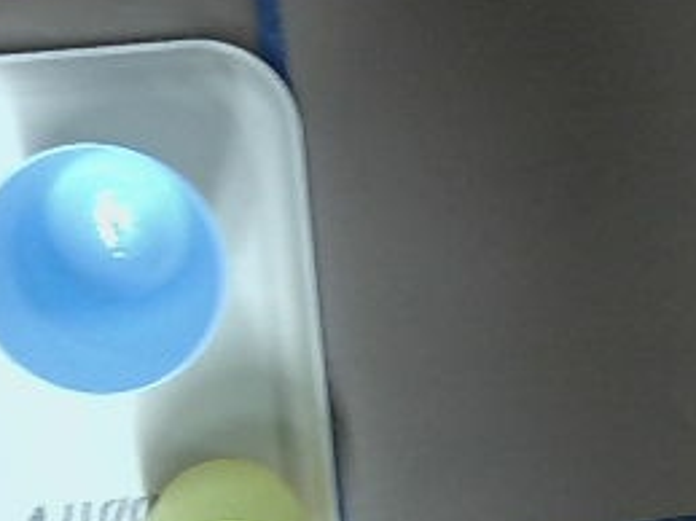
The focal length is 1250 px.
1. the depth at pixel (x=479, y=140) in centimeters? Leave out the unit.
45.5
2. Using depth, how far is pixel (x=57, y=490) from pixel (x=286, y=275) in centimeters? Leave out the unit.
11.7
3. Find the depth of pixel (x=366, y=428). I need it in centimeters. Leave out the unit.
47.3
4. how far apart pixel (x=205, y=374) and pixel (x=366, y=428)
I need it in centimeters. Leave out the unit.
6.5
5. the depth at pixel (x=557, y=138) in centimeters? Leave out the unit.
45.8
